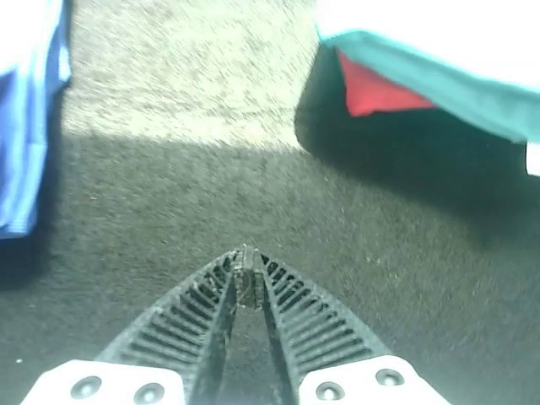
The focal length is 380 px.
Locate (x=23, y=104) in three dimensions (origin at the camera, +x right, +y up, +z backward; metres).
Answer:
(-0.113, 0.044, -0.169)

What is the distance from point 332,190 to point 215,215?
0.204 feet

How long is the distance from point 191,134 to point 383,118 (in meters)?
0.11

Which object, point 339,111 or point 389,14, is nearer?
point 389,14

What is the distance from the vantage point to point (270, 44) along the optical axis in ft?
0.70

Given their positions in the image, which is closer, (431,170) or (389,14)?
(389,14)

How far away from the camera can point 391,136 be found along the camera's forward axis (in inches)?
8.37

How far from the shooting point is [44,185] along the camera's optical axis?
17.6 cm

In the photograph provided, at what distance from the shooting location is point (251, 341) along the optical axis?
175mm

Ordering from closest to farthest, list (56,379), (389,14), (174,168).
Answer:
(56,379), (389,14), (174,168)

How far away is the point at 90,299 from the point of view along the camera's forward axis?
0.552 feet

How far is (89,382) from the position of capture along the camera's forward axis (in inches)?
2.94

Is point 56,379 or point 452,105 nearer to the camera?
point 56,379

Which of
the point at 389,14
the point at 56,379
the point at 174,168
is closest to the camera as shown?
the point at 56,379

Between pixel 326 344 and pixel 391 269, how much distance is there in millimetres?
115

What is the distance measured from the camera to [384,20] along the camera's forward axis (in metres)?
0.15

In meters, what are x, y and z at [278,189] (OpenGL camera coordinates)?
(0.000, 0.007, -0.195)

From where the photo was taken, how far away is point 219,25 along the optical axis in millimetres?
209

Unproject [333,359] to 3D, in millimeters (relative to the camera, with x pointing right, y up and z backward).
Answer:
(12, -35, -85)

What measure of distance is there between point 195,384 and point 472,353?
16.4cm

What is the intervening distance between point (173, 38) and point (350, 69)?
0.10m

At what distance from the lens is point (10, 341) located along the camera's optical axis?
0.523 feet

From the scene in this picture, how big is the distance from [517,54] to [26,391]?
0.24 meters
